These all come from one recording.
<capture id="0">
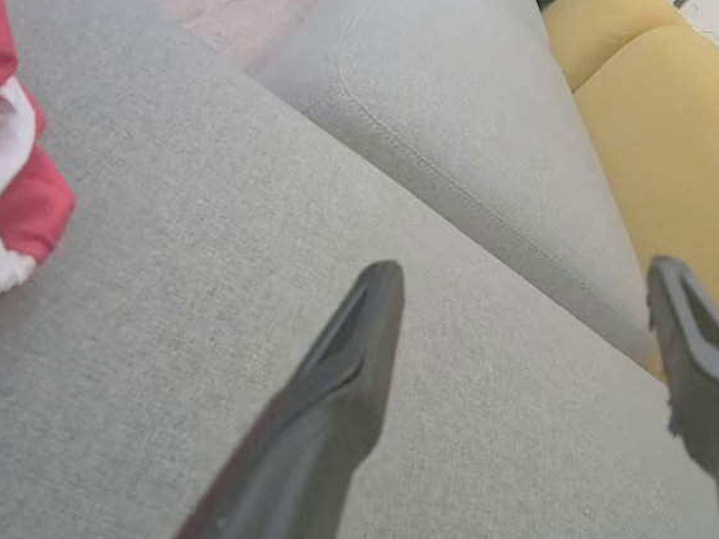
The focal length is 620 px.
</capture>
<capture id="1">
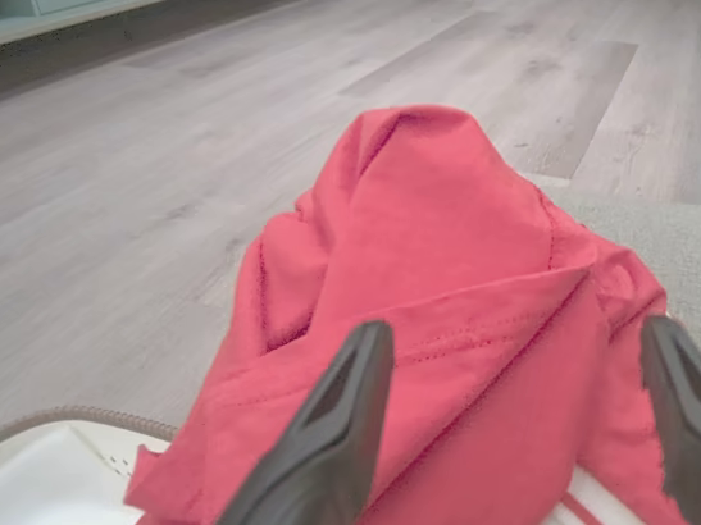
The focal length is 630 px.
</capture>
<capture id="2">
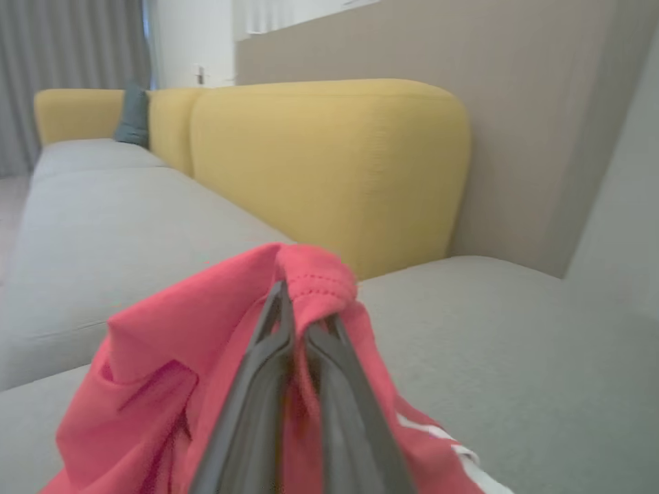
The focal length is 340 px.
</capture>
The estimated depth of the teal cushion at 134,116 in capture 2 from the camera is 197 cm.
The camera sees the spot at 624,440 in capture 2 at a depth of 30 cm.
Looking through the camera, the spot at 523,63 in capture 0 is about 111 cm away.
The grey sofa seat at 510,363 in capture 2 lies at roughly 37 cm from the camera.
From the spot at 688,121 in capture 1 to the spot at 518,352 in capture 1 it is 162 cm.
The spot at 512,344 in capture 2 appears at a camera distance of 40 cm.
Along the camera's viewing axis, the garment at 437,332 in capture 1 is 17 cm out.
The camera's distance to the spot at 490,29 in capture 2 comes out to 70 cm.
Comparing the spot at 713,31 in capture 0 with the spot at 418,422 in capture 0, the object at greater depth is the spot at 713,31 in capture 0.
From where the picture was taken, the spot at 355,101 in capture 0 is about 62 cm away.
